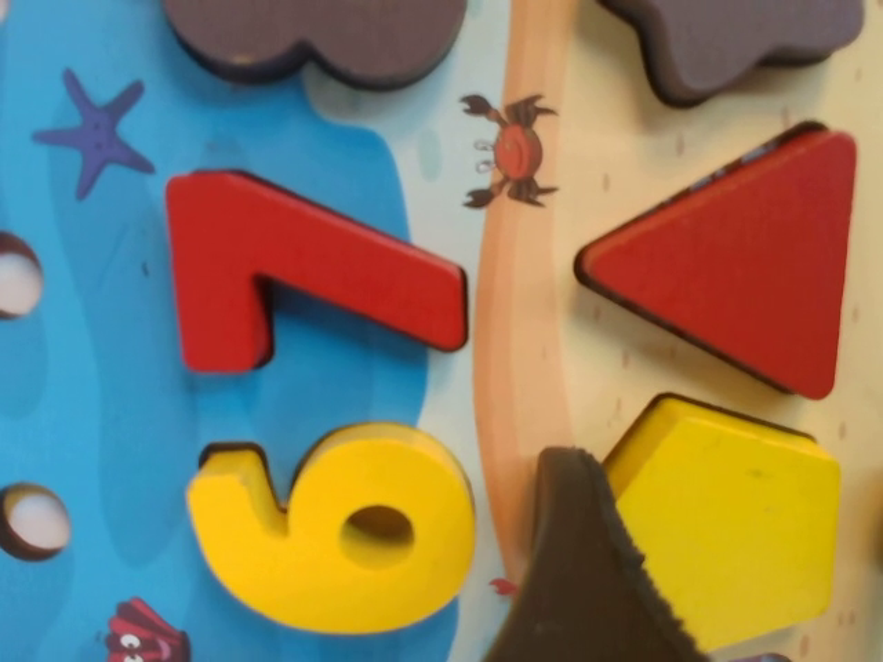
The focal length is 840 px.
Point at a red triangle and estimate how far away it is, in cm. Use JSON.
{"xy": [737, 264], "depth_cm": 10.8}
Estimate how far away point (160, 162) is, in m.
0.11
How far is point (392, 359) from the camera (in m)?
0.12
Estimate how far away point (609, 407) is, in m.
0.12
